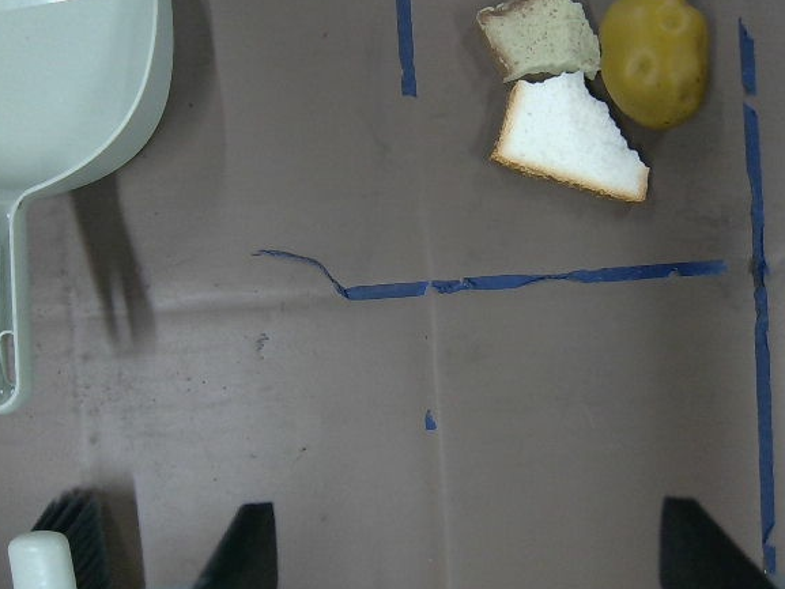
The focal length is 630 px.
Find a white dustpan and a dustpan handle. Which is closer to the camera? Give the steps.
White dustpan: at (76, 34), depth ≈ 43.5 cm
Dustpan handle: at (3, 219), depth ≈ 38.0 cm
Comparison: 38.0 < 43.5
Closer: dustpan handle
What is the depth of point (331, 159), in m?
0.442
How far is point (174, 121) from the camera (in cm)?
44.1
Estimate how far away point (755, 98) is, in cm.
43.9
